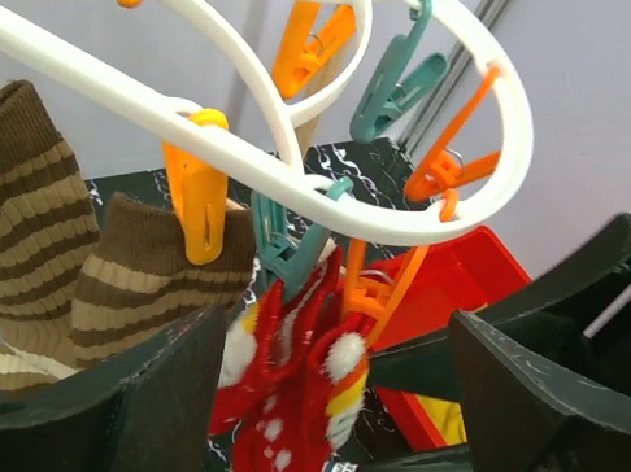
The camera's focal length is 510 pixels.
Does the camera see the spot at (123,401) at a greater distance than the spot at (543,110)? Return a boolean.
False
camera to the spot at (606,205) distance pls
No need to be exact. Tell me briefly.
Approximately 68 cm.
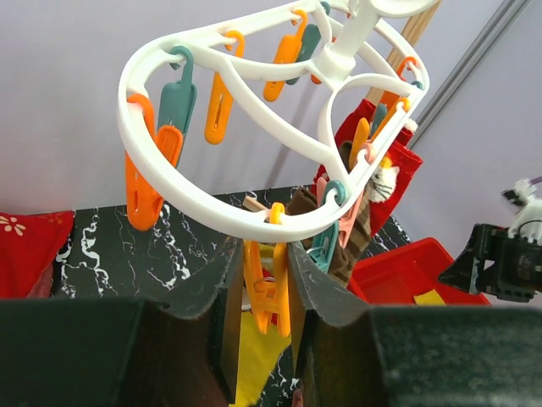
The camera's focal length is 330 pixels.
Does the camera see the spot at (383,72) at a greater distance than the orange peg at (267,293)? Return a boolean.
True
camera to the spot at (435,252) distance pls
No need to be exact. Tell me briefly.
Approximately 75 cm.
